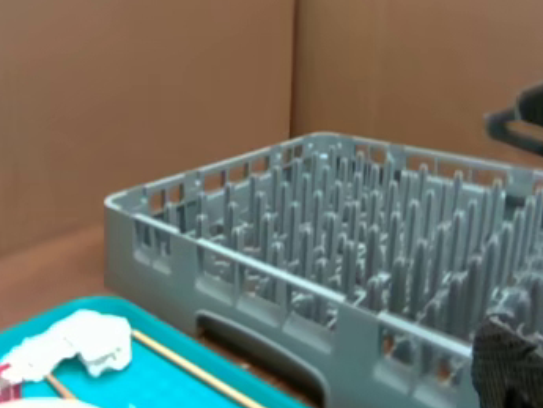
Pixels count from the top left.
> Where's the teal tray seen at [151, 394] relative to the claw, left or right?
Left
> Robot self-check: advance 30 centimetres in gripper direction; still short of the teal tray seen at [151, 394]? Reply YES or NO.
NO
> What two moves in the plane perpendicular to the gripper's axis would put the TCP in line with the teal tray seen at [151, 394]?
6.6 centimetres to the left, then 29.9 centimetres down
